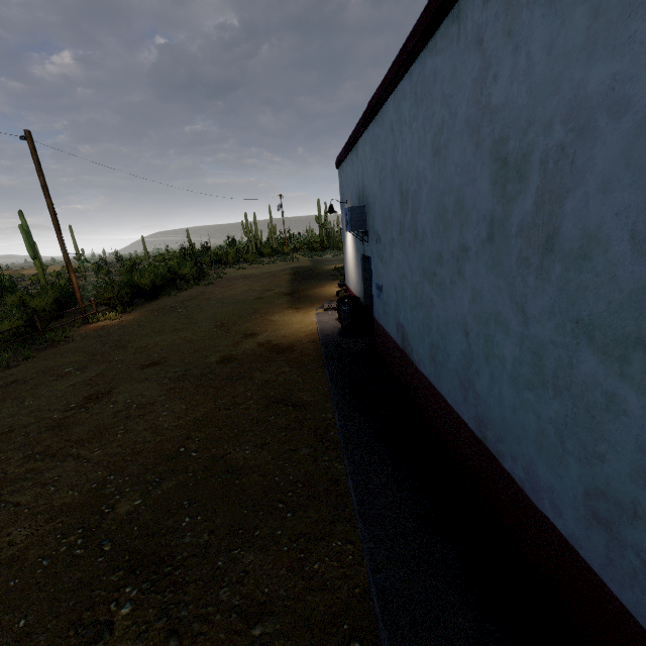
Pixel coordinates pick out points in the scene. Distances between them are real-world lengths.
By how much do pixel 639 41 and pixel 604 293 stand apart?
1160mm

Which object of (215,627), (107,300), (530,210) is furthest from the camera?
(107,300)

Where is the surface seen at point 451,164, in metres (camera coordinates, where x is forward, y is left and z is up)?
(3.29, -1.31, 1.62)

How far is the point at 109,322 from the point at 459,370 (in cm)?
1508

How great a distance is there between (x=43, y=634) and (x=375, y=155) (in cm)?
747

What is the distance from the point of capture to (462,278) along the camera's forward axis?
10.9 ft

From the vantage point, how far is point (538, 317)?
229 centimetres

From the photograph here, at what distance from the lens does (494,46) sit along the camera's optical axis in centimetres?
246

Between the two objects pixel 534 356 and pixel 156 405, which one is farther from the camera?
pixel 156 405

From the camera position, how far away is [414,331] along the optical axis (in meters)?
4.98

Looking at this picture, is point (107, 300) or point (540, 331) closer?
point (540, 331)

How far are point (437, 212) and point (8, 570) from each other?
230 inches

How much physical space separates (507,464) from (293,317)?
9004 millimetres

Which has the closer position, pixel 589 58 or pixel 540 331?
pixel 589 58

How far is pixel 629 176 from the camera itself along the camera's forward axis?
5.16 feet

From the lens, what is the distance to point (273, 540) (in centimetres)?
329

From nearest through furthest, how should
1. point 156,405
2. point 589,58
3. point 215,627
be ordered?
point 589,58 → point 215,627 → point 156,405

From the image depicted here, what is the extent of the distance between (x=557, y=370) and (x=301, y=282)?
16587mm

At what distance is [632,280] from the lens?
1611 mm

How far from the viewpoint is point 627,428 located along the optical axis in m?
1.72

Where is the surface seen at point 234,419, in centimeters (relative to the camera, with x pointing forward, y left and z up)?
(552, 151, -165)

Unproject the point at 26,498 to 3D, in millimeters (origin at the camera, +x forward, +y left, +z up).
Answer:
(4062, 3726, -2203)

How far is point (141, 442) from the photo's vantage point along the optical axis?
16.5ft
